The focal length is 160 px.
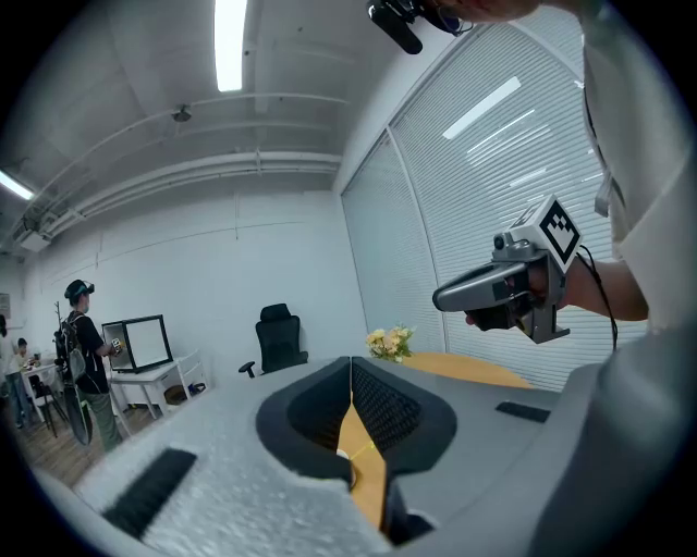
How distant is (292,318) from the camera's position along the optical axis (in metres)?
1.847

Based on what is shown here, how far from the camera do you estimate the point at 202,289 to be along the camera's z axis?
1.598 metres

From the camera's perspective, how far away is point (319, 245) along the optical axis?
84.29 inches

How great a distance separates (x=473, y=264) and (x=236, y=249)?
91.34 inches

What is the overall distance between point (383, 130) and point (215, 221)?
2.179 meters

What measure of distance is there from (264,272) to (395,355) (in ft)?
6.094

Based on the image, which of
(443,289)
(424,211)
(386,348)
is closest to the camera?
(443,289)

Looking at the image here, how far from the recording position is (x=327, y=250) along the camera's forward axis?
2.166 m

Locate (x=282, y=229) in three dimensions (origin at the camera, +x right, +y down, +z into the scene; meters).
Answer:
(-0.863, -0.632, 2.018)

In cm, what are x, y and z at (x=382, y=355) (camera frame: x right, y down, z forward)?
(11.3, 25.8, 50.5)

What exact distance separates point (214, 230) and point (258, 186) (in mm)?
855

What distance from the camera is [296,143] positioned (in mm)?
1968

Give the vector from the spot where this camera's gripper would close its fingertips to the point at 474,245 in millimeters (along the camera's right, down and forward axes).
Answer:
(656, -223, 628)

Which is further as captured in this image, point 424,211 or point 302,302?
point 302,302

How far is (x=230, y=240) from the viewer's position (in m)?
1.780

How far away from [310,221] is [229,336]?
5.946 ft

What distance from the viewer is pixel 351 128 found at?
1.544 metres

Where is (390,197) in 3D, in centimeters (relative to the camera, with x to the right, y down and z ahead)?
(34.6, -66.2, 126.0)

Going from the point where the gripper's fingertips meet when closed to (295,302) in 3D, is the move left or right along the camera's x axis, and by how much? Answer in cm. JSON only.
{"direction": "left", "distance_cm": 66.4}

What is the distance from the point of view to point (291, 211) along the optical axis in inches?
82.13

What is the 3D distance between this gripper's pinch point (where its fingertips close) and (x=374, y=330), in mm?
1911

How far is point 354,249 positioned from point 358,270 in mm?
267

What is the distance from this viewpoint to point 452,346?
36.75 inches

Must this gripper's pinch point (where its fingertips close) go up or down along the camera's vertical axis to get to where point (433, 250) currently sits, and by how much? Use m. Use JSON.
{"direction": "up", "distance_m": 0.223}

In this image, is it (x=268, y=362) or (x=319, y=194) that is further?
(x=319, y=194)

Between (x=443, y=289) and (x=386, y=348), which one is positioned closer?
(x=443, y=289)

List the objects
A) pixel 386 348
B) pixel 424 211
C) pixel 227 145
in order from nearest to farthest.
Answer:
1. pixel 386 348
2. pixel 424 211
3. pixel 227 145
